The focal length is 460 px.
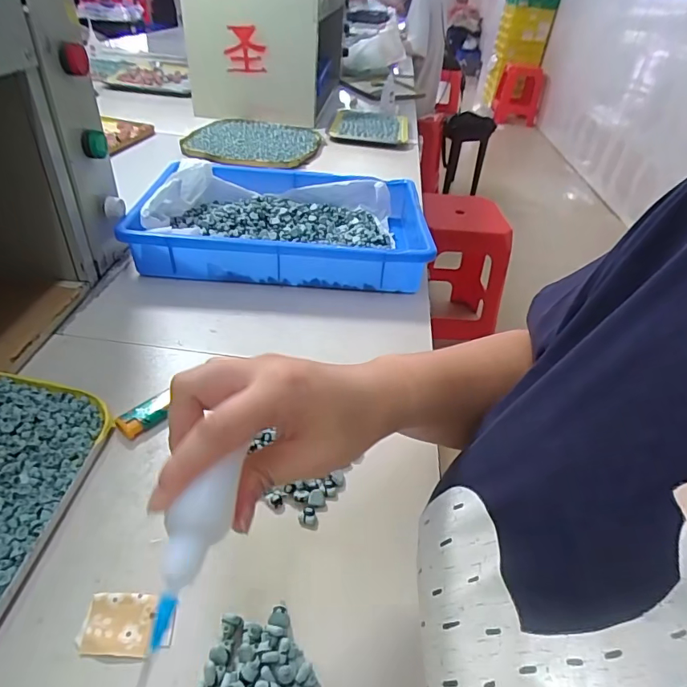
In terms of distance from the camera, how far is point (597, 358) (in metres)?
0.222

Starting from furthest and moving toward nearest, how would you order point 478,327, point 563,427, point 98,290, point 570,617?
point 478,327 → point 98,290 → point 563,427 → point 570,617

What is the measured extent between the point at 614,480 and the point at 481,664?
0.305 ft

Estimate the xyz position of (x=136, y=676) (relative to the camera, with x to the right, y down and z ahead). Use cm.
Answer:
(-11.2, 18.0, 25.0)

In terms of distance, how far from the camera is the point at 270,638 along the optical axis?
259 millimetres

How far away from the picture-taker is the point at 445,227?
147.4 cm

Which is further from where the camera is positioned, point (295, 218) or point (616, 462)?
point (295, 218)

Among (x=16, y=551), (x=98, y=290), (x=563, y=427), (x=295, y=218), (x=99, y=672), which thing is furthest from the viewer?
(x=295, y=218)

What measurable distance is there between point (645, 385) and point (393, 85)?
1477mm

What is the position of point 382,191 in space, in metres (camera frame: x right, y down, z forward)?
(0.059, -0.232, 0.706)

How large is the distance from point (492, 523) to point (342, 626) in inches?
5.01

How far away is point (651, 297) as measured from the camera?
0.211 m

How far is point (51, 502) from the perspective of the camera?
0.314m

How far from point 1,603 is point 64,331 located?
276 mm

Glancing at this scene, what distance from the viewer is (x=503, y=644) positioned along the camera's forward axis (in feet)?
0.614

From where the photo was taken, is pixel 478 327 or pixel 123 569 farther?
pixel 478 327

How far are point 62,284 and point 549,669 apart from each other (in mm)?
546

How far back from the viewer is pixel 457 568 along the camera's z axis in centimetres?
22.2

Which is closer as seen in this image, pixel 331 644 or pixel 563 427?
pixel 563 427

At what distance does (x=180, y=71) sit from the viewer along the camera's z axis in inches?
58.11

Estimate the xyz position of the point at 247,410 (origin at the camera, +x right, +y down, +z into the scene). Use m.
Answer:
(-0.043, 0.030, 0.208)

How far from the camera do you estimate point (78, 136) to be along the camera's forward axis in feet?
1.585

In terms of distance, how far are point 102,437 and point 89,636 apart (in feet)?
0.463
